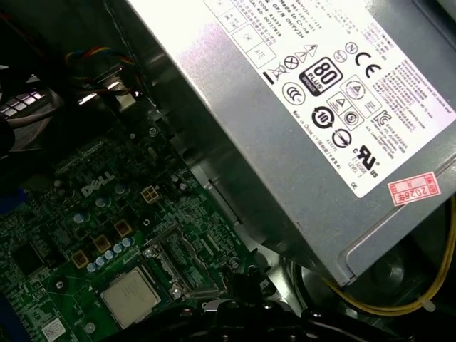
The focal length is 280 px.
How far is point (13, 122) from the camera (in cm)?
13.6
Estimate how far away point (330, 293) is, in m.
0.223
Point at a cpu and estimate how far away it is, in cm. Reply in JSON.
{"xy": [130, 296], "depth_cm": 19.9}
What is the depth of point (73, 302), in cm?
20.1
